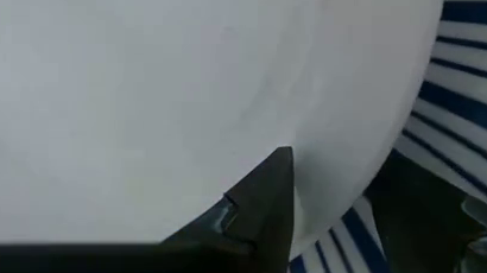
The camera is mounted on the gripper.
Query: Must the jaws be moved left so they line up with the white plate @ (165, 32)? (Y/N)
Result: Y
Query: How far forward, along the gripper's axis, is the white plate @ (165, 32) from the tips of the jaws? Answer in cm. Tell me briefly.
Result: About 3.7 cm.
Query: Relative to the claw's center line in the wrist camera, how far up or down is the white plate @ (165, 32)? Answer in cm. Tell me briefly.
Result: Go 3.3 cm up.
